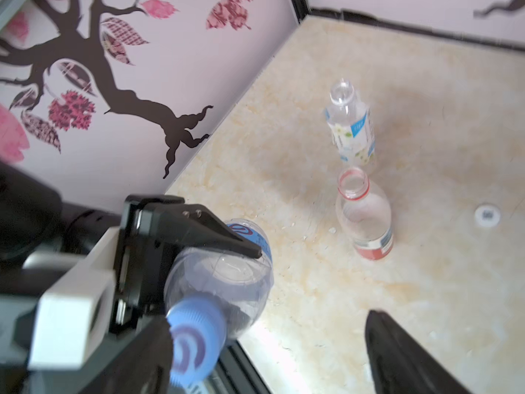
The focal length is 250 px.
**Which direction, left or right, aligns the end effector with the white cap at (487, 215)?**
right

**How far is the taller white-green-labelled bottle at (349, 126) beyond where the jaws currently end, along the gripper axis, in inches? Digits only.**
10.8

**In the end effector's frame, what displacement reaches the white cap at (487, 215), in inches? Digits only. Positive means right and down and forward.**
[12.8, 4.6, 10.1]

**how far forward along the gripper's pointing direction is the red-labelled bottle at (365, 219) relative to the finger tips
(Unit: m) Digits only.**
0.180

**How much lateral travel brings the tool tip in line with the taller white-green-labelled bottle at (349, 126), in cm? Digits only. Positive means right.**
10.6

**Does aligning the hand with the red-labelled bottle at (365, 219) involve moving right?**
Yes

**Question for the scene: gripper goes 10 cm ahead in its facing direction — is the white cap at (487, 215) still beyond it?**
Yes

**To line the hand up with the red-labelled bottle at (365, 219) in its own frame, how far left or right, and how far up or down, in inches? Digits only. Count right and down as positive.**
[4.3, 2.8]

